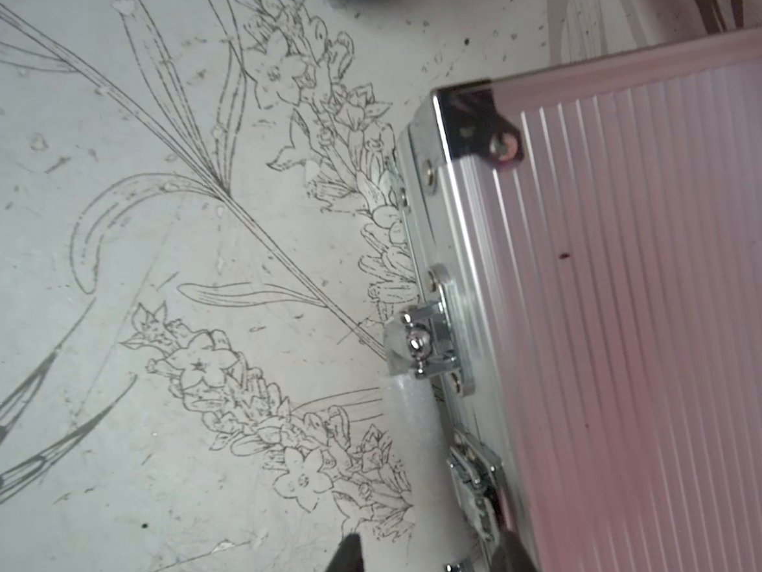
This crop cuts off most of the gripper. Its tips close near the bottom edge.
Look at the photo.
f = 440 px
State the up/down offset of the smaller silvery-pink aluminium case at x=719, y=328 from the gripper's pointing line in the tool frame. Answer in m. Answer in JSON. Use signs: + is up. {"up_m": 0.029}
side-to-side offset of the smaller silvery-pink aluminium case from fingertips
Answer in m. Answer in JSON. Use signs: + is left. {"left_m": -0.081}
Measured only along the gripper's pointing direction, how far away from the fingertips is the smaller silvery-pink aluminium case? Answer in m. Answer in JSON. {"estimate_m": 0.047}
